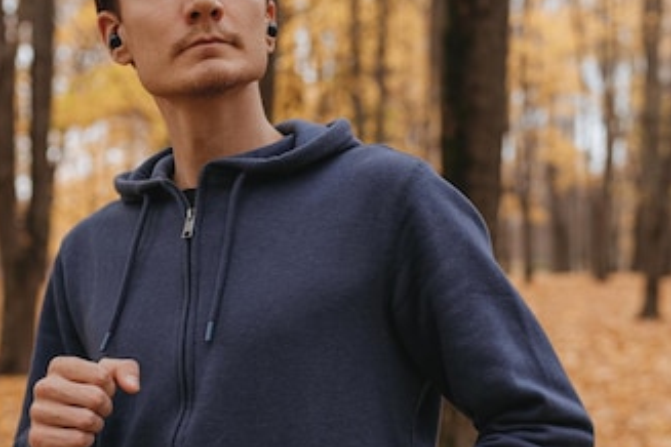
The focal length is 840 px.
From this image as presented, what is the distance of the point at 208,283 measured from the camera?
144 centimetres

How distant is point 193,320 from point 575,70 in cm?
2648

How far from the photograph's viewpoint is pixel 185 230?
152cm

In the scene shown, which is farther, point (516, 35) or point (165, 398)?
point (516, 35)

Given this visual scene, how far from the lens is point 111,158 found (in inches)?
1305

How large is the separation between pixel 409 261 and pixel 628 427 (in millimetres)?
7396

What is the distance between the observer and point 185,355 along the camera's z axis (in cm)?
140

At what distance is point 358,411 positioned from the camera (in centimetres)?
134

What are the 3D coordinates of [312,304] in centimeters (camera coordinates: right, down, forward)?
(-3, 13, 135)

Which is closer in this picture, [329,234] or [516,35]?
[329,234]

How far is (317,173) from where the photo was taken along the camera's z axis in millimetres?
1499

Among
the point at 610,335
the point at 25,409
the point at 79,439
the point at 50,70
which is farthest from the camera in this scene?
the point at 610,335

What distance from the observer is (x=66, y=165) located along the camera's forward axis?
31.4m

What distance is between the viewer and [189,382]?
138 centimetres

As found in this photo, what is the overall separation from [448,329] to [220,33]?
2.06 ft

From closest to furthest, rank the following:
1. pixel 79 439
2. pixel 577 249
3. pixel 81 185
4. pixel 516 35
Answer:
pixel 79 439
pixel 516 35
pixel 81 185
pixel 577 249

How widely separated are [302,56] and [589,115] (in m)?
19.2

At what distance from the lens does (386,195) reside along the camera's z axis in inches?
55.4

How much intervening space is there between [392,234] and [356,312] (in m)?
0.14

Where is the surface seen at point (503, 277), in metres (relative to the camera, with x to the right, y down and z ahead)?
(0.27, 0.09, 1.33)

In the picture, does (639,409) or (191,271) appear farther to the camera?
(639,409)

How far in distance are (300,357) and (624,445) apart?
22.7 ft

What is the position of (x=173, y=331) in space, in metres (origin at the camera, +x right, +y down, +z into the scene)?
(-0.27, 0.18, 1.43)
